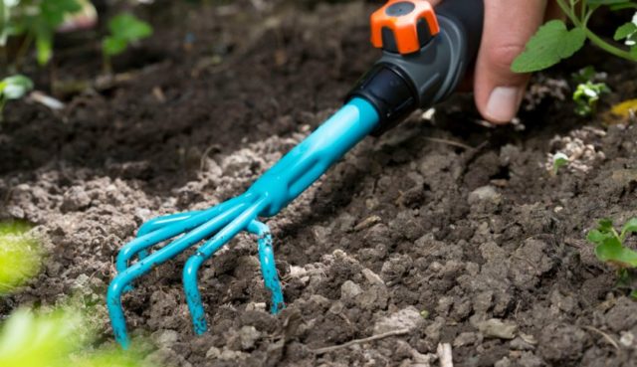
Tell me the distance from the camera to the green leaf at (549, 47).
Maybe 507 mm.
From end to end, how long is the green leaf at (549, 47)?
36 mm, roughly.
